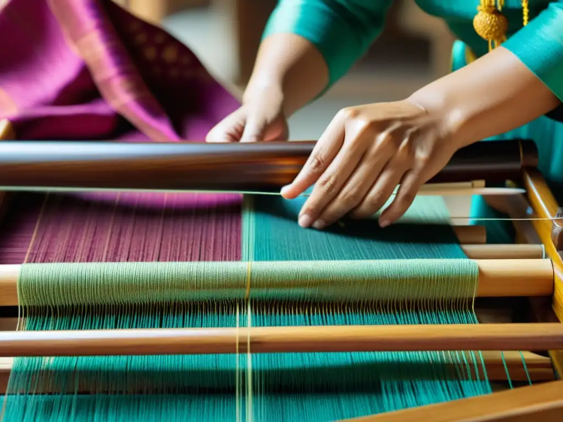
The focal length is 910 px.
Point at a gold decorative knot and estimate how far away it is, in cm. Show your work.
Location: (490, 24)
Endpoints: (478, 6), (502, 40)
Span in the image = sqrt((502 - 478)**2 + (40 - 6)**2) = 42 px
Real span ~ 4.5 cm
Depth = focal length * real span / span in the image = 910 * 4.5 / 42 = 97.5 cm
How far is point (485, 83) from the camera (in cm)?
89.4
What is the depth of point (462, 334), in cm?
74.6
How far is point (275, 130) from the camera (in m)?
1.029
